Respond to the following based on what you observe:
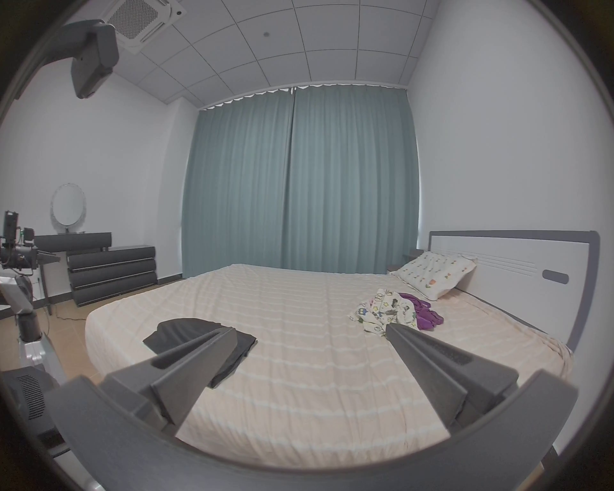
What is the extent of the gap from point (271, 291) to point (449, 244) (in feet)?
4.659

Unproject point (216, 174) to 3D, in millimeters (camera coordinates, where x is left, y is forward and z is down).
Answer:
(1293, 2079, -1013)

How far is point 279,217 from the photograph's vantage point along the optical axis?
77.28 inches

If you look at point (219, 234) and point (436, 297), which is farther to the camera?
point (219, 234)

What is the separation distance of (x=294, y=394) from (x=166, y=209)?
2.687 metres

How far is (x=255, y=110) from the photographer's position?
6.341 ft

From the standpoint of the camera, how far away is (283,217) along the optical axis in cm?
195.7

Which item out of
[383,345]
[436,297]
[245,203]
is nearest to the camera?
[383,345]

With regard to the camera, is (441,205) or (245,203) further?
(245,203)

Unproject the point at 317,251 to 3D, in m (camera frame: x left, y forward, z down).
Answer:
(-0.124, 1.929, 0.073)

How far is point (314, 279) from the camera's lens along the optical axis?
4.291 feet

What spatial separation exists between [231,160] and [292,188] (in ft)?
3.308

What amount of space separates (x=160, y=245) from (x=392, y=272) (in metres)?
2.919

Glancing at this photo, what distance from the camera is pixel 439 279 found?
2.926ft

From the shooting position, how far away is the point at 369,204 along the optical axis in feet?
5.906

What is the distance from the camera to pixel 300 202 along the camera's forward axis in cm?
192.5

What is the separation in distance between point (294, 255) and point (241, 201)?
3.233 feet

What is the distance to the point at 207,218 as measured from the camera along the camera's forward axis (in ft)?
7.021

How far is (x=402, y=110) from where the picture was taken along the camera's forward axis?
160.6cm

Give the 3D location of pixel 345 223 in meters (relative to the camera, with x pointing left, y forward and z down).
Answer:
(-0.443, 1.862, -0.246)

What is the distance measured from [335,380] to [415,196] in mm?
2021

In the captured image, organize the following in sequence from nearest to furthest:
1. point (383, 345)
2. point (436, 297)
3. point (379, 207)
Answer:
1. point (383, 345)
2. point (436, 297)
3. point (379, 207)

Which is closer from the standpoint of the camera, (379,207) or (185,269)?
(379,207)
